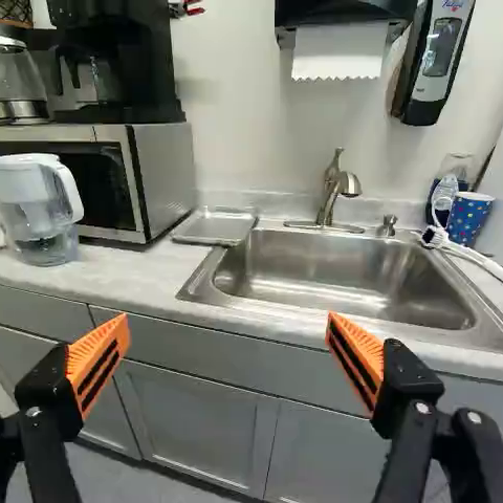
The microwave at [162, 178] and the blue dotted cup at [468, 217]: distance? A rough figure will do.
Answer: 0.84 meters.
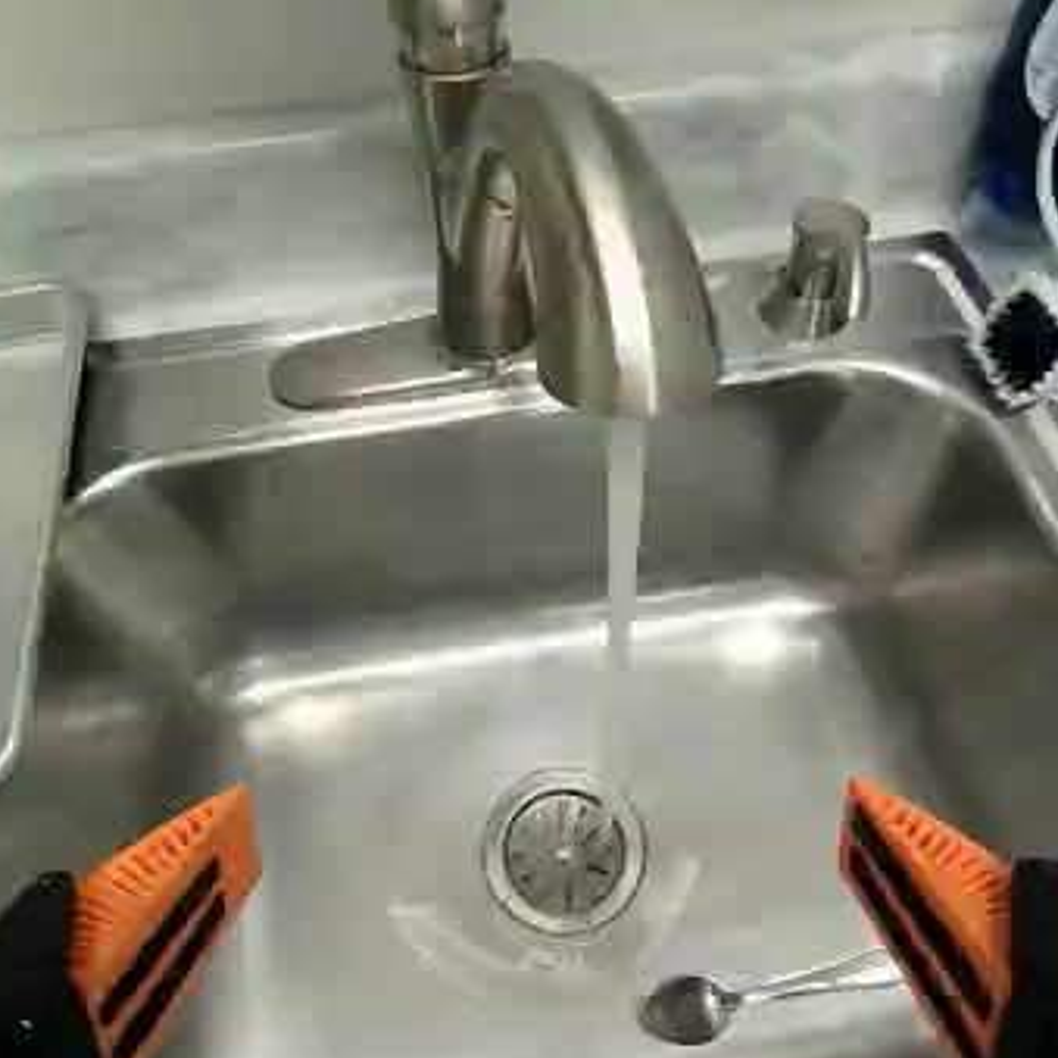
The metal spoon at [691, 1009] and the brushed-metal faucet at [591, 223]: distance? A rough figure will do.
Answer: 0.45 meters.
